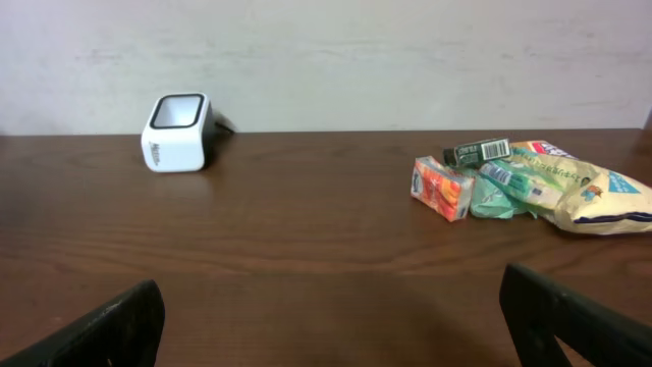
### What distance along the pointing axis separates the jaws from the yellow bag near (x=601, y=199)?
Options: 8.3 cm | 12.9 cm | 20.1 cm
20.1 cm

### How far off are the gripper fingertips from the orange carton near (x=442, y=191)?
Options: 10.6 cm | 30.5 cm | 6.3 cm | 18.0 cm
30.5 cm

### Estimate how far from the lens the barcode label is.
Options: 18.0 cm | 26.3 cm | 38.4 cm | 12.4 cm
38.4 cm

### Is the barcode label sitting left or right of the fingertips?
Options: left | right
right

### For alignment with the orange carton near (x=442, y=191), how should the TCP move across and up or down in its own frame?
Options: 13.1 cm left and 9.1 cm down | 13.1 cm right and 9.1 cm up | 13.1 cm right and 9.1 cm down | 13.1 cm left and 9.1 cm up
13.1 cm right and 9.1 cm down

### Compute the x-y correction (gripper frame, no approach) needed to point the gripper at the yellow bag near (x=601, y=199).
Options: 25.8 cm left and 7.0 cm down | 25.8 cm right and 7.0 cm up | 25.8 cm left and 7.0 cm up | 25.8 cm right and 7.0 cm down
25.8 cm right and 7.0 cm down

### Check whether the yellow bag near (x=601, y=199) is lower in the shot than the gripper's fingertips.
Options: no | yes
no

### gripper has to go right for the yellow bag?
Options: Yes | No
Yes

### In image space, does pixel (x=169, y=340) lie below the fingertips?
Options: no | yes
yes

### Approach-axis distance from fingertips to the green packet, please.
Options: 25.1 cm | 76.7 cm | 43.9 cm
25.1 cm

